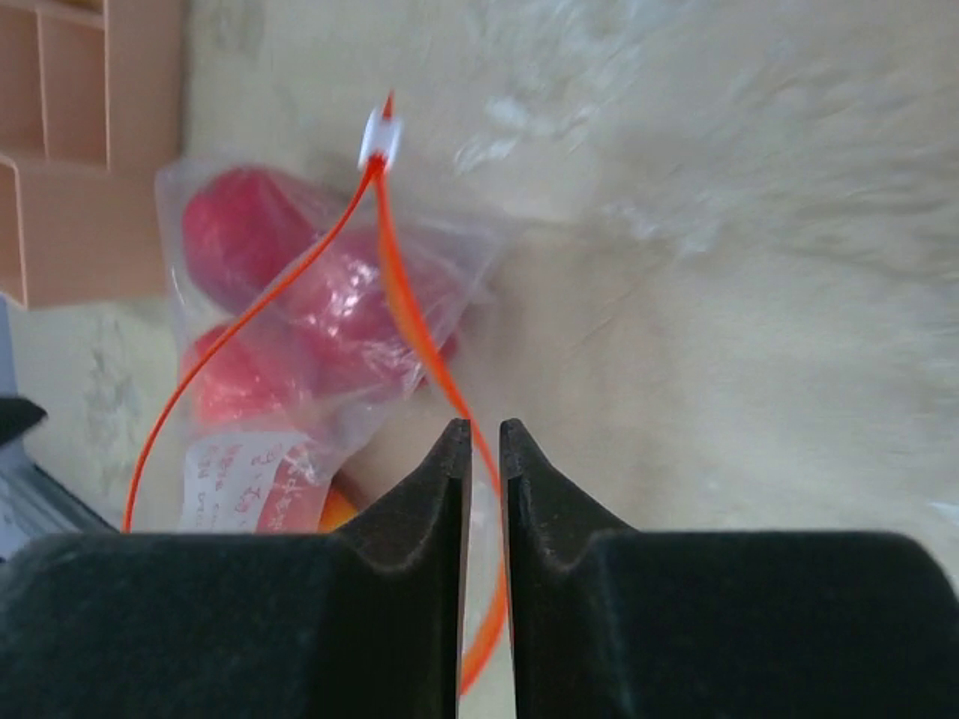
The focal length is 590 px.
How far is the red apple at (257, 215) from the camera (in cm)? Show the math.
Physical span ~ 6.7 cm
Endpoints: (192, 278), (296, 179)
Span in pixels = sqrt((296 - 192)**2 + (278 - 179)**2) = 144 px
Distance from the camera = focal length * physical span / span in pixels = 590 * 6.7 / 144 = 27.5 cm
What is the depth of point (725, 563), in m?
0.03
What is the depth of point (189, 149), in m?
0.37
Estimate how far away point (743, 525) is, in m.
0.23
